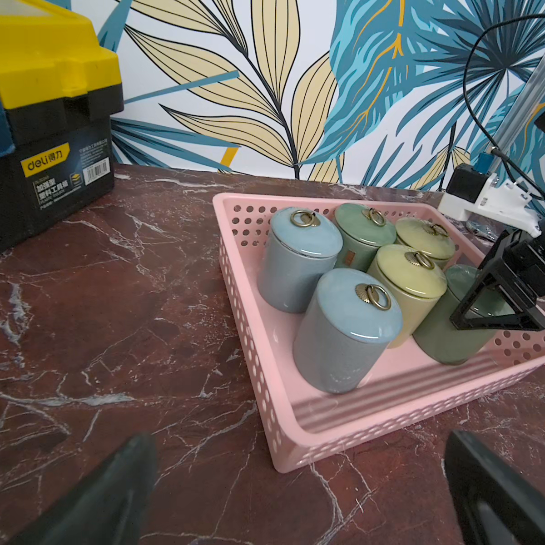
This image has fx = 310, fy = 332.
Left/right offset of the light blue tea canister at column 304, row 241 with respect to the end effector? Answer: 6 mm right
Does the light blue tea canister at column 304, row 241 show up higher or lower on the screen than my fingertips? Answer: higher
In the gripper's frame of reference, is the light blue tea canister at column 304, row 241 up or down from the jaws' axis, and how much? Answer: 24 mm down
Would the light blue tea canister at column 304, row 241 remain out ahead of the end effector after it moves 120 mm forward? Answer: yes
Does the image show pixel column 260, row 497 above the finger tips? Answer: no
